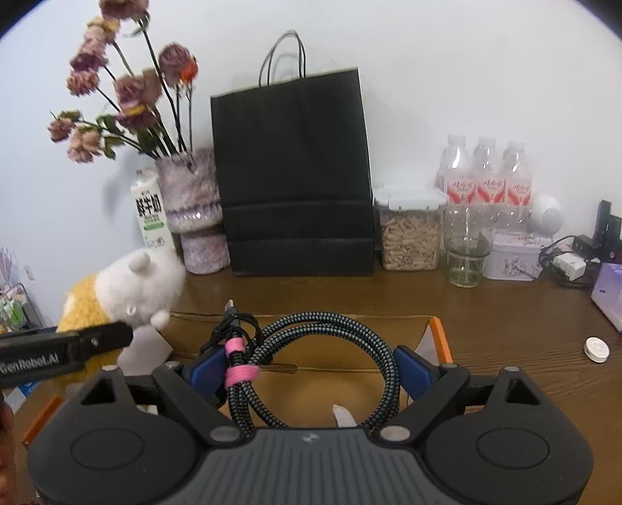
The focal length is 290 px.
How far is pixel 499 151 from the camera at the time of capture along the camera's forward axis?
0.42 m

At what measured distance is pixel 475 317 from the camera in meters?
0.34

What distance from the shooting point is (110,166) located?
0.60m

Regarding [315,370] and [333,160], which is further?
[333,160]

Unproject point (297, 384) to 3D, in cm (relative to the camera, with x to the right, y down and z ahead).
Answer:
(-1.5, 10.6, 28.3)

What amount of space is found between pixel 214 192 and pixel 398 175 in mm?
343

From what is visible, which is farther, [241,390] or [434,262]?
[434,262]

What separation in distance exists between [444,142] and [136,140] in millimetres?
585

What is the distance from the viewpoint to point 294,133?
39.9 cm

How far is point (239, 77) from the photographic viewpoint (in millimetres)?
454

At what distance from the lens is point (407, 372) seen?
11.6 centimetres

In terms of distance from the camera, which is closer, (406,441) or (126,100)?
(406,441)

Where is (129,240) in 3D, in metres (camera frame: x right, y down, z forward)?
(-0.521, -0.115, 0.704)

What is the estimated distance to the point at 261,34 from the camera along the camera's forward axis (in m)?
0.40

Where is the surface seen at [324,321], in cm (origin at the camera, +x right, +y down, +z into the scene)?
(0.6, 2.0, 13.9)

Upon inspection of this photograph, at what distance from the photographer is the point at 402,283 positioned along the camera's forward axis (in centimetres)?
44.1

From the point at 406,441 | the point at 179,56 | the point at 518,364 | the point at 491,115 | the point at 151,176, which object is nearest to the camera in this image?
the point at 406,441

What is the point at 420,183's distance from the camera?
497 millimetres

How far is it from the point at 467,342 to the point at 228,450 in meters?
0.33

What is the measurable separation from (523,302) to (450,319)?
0.14 metres

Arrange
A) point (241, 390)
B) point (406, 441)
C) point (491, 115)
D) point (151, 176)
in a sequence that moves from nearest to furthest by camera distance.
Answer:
point (406, 441) < point (241, 390) < point (491, 115) < point (151, 176)

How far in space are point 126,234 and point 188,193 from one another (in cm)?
38.6

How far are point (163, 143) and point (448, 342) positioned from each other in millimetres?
553
